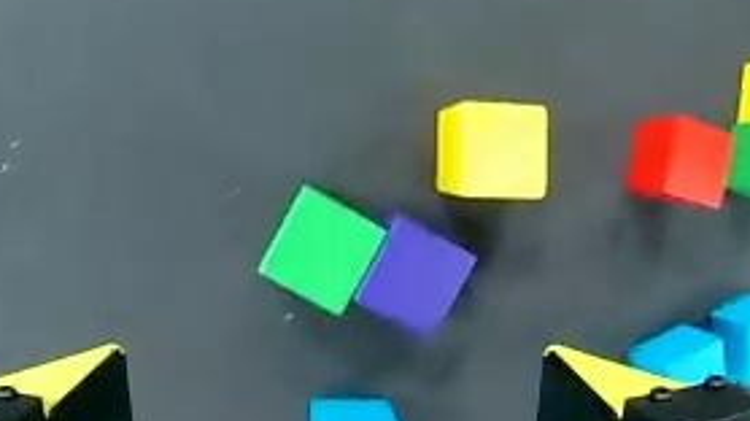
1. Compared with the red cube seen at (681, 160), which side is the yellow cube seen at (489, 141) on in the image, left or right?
Left.
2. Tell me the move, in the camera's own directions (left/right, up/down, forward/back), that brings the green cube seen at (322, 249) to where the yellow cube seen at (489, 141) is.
5.2 centimeters right, 3.3 centimeters up, 0.5 centimeters forward.
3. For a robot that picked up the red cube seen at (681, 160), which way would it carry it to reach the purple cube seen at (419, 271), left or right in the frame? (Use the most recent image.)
Left.
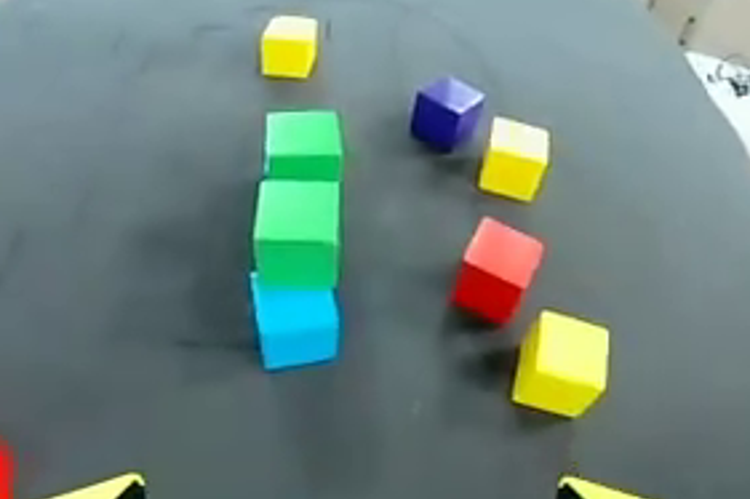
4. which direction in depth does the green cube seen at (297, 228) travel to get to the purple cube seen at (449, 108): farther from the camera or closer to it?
Farther.
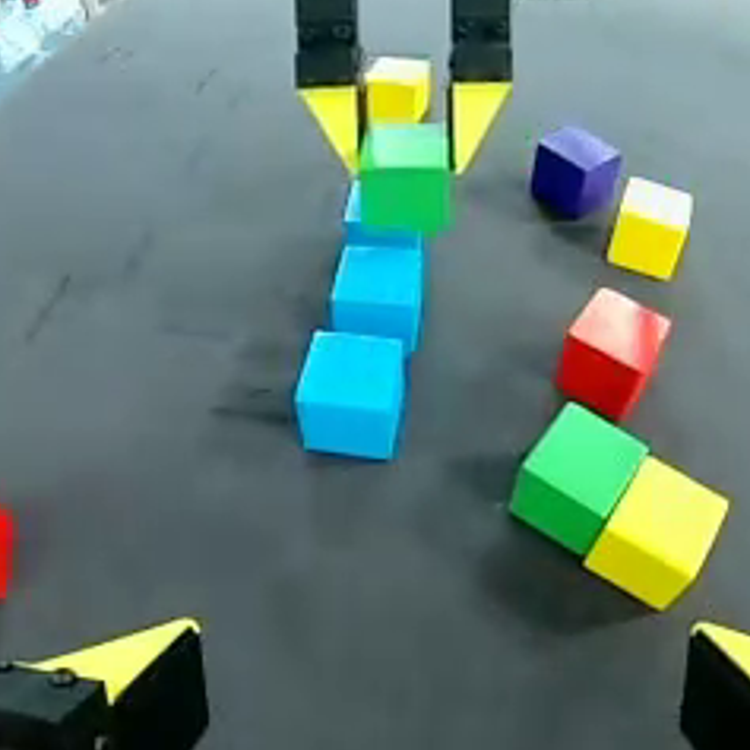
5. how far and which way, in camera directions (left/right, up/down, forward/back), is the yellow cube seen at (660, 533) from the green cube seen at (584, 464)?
2.0 centimeters right, 1.9 centimeters down, 1.3 centimeters back.
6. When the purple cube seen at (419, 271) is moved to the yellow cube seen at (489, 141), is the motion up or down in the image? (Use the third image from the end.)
Up.
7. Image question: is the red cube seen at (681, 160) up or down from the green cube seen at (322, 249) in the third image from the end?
Up.
